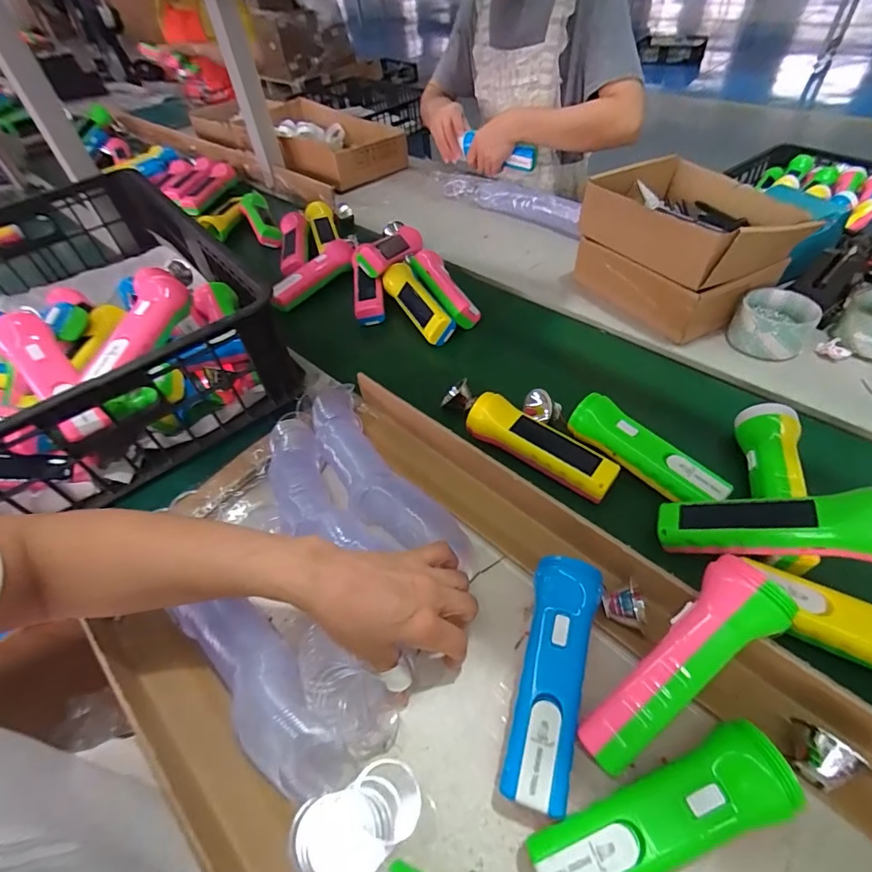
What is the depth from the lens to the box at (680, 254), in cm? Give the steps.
Edge pixels: (584, 187), (781, 276)
Physical size parallel to the image plane ≈ 29.5 cm
Apparent size = √((781 − 584)² + (276 − 187)²) = 216 px
Focal length ≈ 460 px
Distance = focal length × physical size ÷ apparent size = 460 × 29.5 ÷ 216 = 62.8 cm
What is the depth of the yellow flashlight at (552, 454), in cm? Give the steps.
Edge pixels: (469, 407), (612, 485)
Physical size parallel to the image plane ≈ 16.5 cm
Apparent size = √((612 − 469)² + (485 − 407)²) = 163 px
Distance = focal length × physical size ÷ apparent size = 460 × 16.5 ÷ 163 = 46.6 cm
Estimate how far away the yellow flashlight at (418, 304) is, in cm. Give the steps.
Edge pixels: (389, 268), (448, 341)
Physical size parallel to the image plane ≈ 13.5 cm
Apparent size = √((448 − 389)² + (341 − 268)²) = 94 px
Distance = focal length × physical size ÷ apparent size = 460 × 13.5 ÷ 94 = 66.1 cm
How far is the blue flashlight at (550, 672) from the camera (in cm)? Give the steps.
Edge pixels: (574, 558), (530, 810)
Physical size parallel to the image plane ≈ 18.2 cm
Apparent size = √((574 − 530)² + (810 − 558)²) = 256 px
Distance = focal length × physical size ÷ apparent size = 460 × 18.2 ÷ 256 = 32.7 cm
